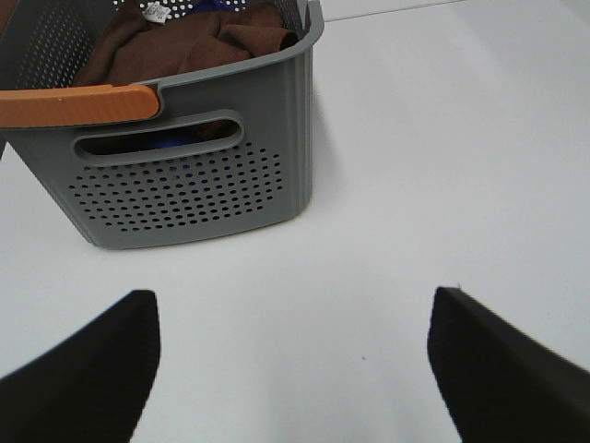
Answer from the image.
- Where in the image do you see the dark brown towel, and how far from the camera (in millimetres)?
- [184, 46], 423 mm
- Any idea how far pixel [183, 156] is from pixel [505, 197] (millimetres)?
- It's about 319 mm.
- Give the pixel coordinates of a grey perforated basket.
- [194, 185]
